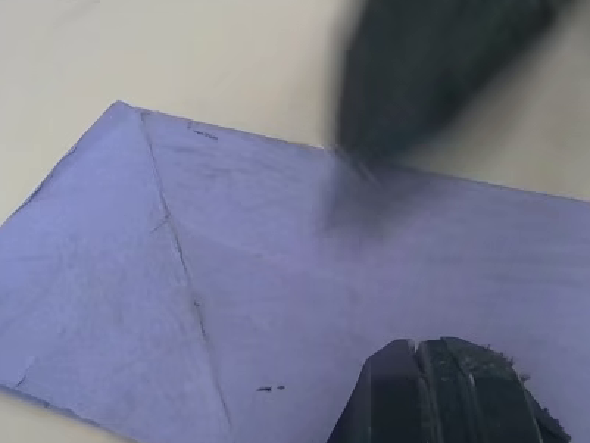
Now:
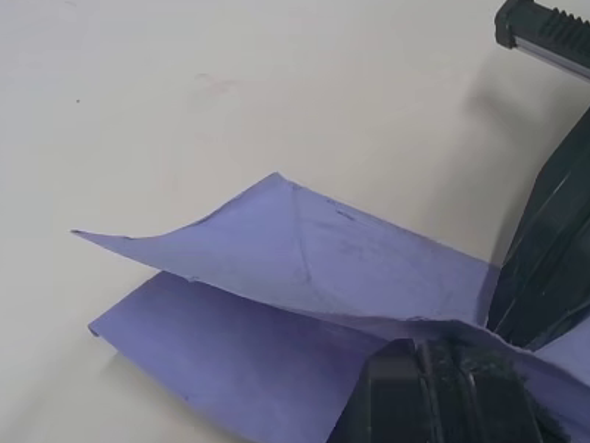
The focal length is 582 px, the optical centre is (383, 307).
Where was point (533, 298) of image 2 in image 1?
moved
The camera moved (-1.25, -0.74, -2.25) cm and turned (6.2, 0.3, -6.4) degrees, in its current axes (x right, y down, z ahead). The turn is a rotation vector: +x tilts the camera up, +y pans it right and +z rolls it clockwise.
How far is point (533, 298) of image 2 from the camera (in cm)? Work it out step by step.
In image 1: it moved, so can't triangulate
Depth ≈ 10.9 cm
